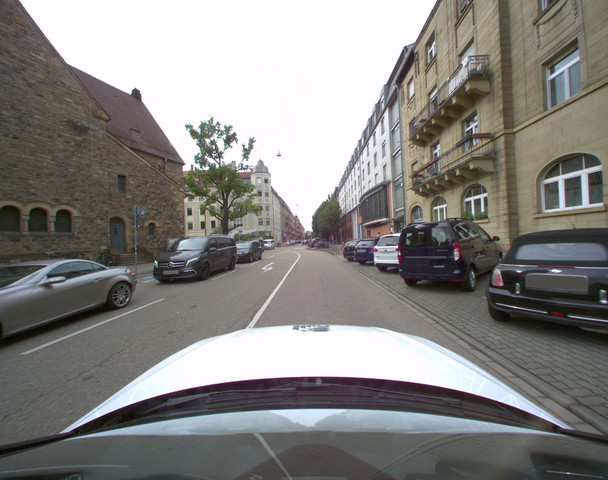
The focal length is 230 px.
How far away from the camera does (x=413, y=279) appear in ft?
22.0

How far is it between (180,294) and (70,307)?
233 centimetres

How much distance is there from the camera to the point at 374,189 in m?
28.3

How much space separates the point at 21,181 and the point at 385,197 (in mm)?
28545

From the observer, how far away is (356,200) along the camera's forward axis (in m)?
45.6

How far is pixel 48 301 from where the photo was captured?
4.08m

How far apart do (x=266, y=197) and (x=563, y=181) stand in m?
53.2

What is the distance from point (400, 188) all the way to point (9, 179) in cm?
2815

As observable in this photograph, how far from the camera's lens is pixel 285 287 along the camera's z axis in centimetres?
735

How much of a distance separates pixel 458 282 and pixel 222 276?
8423mm

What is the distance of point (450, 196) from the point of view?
13.8 m

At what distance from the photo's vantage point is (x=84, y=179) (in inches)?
601

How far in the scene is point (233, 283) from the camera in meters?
8.23

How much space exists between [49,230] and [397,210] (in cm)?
2740

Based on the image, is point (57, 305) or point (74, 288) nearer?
point (57, 305)

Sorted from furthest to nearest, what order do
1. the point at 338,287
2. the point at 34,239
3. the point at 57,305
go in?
the point at 34,239 → the point at 338,287 → the point at 57,305

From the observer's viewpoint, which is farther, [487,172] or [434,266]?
[487,172]

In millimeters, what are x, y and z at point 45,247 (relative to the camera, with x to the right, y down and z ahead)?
(-15681, 502, 13578)

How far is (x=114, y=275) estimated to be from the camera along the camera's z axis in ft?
17.7

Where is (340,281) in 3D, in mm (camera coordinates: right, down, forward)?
(1136, 1487, 7911)

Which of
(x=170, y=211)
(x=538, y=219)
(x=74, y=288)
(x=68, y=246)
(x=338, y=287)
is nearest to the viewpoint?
(x=74, y=288)

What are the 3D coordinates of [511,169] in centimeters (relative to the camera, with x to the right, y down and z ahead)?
(875, -295, 982)

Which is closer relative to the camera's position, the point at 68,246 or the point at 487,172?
the point at 487,172
